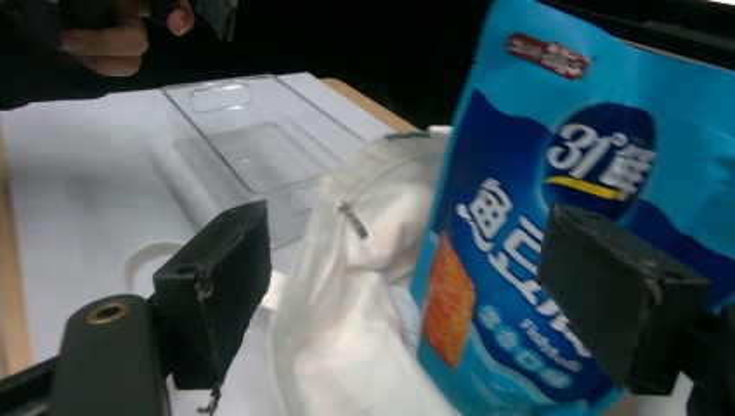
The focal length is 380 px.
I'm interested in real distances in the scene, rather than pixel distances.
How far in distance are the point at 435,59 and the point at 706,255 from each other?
1.72 m

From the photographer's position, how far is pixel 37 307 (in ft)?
0.98

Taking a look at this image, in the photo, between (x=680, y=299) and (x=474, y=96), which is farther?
(x=474, y=96)

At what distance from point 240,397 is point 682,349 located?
0.27 metres

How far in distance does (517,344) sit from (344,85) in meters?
0.72

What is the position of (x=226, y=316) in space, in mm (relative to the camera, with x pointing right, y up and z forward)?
(-26, -20, 70)

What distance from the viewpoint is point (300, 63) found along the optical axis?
1.49 m

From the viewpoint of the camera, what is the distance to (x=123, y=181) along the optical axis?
1.433 feet

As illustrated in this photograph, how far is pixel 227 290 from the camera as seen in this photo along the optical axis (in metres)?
0.07

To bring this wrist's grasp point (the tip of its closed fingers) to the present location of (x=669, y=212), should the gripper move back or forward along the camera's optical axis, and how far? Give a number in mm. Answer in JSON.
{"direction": "forward", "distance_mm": 37}

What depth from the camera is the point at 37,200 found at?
0.39 metres

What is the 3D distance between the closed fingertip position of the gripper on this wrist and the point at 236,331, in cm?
5.5

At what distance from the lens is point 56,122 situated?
512 mm

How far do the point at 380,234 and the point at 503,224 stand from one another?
13.1cm

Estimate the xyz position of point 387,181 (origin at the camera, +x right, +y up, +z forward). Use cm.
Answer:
(1.8, 2.4, 34.0)

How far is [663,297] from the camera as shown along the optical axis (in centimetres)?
6.3

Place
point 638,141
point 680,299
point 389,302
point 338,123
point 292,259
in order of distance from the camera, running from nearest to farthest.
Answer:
point 680,299, point 638,141, point 389,302, point 292,259, point 338,123

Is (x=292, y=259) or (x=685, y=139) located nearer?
(x=685, y=139)

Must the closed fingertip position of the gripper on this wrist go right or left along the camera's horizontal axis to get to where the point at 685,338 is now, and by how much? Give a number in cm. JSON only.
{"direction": "right", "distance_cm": 4.6}

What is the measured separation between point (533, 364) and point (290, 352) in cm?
13.9

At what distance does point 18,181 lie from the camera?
0.41m

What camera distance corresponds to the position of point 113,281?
327 millimetres

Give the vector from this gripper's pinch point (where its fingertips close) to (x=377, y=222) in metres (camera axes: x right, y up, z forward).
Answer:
(0.000, -0.007, 0.225)

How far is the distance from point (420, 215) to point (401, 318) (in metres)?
0.09

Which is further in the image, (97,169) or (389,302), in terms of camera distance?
(97,169)

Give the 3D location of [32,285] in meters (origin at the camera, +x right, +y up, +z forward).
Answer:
(-0.281, -0.065, 0.314)

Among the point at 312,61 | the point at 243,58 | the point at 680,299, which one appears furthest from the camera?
the point at 312,61
